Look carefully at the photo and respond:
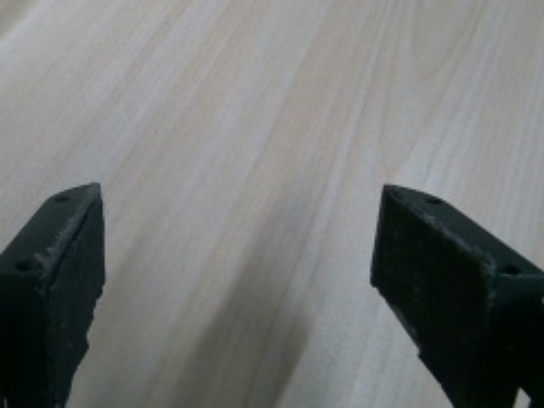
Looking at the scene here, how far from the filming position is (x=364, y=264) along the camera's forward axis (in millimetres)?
139

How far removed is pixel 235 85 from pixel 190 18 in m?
0.028

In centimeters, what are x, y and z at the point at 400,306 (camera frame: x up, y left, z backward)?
(-1.9, -2.3, -9.5)

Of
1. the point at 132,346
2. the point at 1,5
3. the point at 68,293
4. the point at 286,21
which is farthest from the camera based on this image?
the point at 286,21

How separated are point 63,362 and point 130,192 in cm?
6.3

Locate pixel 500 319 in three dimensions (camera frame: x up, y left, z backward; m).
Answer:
(-0.016, -0.032, -0.074)

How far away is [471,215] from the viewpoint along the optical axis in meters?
0.154

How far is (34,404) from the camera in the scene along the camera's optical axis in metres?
0.065

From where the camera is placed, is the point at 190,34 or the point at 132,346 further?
the point at 190,34

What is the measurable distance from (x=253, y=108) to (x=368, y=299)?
6.4 centimetres

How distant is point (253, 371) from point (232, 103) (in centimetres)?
7.5

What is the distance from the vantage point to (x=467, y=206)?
0.155 metres

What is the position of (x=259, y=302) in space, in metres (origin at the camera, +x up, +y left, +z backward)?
(-0.025, 0.004, -0.126)

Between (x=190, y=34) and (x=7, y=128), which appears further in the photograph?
(x=190, y=34)

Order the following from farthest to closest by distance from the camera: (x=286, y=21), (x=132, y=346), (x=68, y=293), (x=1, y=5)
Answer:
(x=286, y=21), (x=1, y=5), (x=132, y=346), (x=68, y=293)

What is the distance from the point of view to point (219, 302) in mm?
123

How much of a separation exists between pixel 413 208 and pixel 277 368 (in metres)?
0.055

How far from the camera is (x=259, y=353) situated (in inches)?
4.79

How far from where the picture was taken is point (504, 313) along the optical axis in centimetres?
7.4

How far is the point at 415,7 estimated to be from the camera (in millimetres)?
179

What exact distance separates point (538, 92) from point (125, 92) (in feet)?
0.460

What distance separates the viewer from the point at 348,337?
130mm

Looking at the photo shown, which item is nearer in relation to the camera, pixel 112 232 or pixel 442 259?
pixel 442 259
